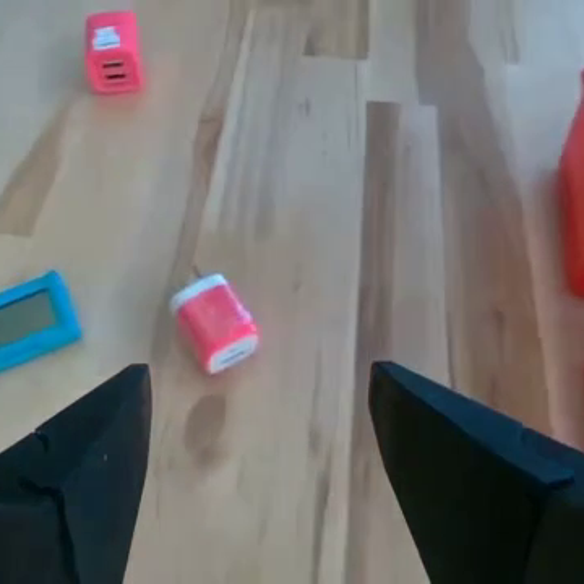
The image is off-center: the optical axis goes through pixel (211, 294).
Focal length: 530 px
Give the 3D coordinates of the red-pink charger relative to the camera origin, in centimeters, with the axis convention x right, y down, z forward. [-6.7, -14.7, 32.4]
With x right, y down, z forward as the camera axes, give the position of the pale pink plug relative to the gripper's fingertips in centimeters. [-1.3, -0.3, 12.4]
